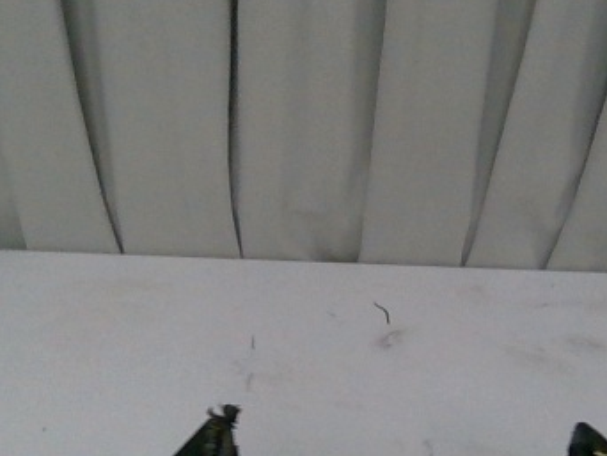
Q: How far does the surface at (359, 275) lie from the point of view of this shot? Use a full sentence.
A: From the lens, the surface at (359, 275) is about 70.2 cm away.
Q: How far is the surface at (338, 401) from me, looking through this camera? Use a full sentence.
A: In this image, the depth of the surface at (338, 401) is roughly 54.3 cm.
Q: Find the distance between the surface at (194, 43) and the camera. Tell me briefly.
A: The surface at (194, 43) is at a depth of 59.4 cm.
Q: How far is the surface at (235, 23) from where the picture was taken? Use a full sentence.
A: Seen from the camera, the surface at (235, 23) lies at a depth of 59.9 cm.
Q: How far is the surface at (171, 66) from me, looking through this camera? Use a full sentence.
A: The image puts the surface at (171, 66) at a depth of 60.5 cm.
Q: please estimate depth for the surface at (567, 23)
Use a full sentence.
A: Measured from the camera, the surface at (567, 23) is 57.3 cm away.
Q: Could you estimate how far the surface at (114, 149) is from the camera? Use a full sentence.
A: The camera sees the surface at (114, 149) at a depth of 65.4 cm.
